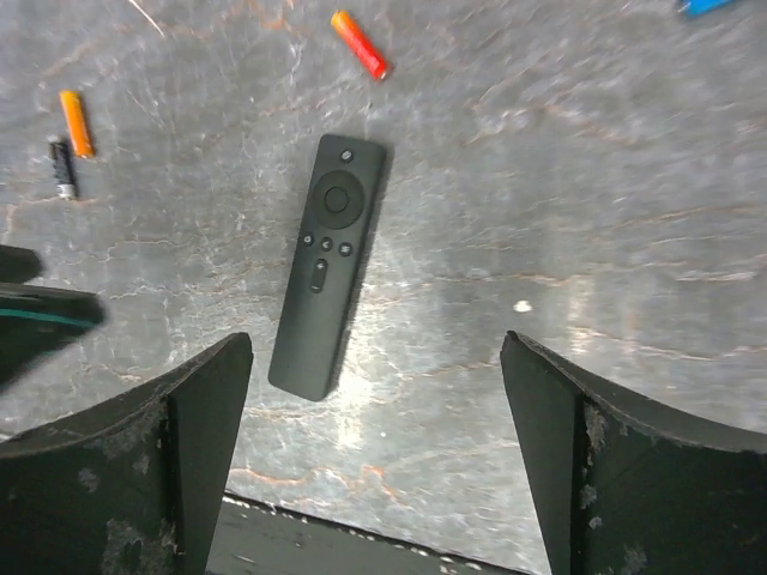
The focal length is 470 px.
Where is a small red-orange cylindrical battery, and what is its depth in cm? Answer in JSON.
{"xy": [70, 101], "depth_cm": 30.5}
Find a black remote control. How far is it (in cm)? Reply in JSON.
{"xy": [348, 173], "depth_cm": 25.4}
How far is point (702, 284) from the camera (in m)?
0.227
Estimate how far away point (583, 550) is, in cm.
9.4
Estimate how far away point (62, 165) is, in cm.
31.3
